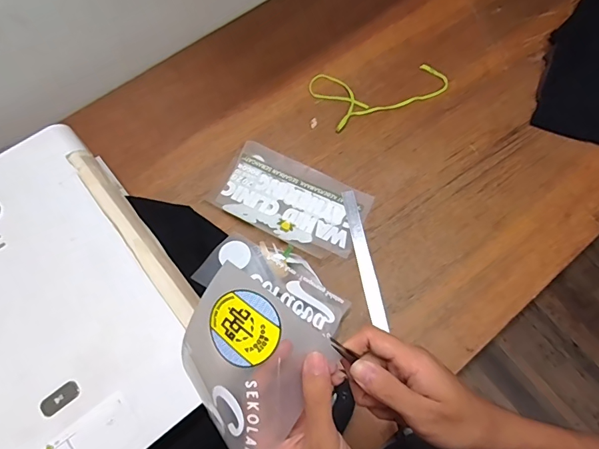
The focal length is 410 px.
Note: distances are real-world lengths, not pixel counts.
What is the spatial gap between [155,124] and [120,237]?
357 millimetres

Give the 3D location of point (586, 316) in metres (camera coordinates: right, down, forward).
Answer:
(1.069, 0.341, 1.468)

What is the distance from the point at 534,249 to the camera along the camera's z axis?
30.30 inches

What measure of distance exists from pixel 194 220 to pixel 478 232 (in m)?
0.543

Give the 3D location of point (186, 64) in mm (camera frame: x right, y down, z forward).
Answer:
(-262, -369, 998)

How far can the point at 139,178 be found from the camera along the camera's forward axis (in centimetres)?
83.6

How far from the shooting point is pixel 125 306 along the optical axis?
0.586 metres

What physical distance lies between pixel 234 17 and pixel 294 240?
617 mm

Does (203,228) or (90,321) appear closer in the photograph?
(90,321)

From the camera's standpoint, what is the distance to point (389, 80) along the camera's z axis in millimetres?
936

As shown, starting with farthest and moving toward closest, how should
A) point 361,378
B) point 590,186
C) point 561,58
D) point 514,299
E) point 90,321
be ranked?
point 561,58 > point 590,186 > point 514,299 > point 90,321 > point 361,378

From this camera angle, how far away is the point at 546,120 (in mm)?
900

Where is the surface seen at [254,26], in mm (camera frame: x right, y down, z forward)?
(-106, -466, 1011)

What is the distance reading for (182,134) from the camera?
88.7 cm

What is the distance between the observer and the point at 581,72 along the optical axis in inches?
34.01

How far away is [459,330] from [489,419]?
454 millimetres

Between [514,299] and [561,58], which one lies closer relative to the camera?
[514,299]

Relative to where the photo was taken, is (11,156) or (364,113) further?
(364,113)

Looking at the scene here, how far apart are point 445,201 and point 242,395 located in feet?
2.106

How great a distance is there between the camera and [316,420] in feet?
0.901

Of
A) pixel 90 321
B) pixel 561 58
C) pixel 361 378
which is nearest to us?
pixel 361 378

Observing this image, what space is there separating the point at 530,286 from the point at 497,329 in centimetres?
10.6

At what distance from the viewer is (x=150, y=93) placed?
0.953 m
